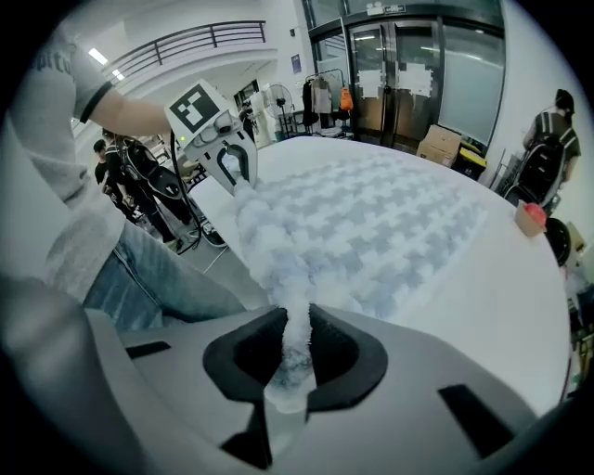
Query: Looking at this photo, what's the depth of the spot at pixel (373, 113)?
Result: 2.05 meters
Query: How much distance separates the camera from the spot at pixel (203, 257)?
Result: 1.21 meters
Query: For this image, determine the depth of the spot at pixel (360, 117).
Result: 2.29 meters
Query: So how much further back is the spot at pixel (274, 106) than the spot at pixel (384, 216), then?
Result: 2.73 meters
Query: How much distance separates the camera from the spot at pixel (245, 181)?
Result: 0.24 meters
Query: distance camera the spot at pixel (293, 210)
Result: 0.23 meters
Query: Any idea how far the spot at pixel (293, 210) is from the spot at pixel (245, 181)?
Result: 0.10 meters
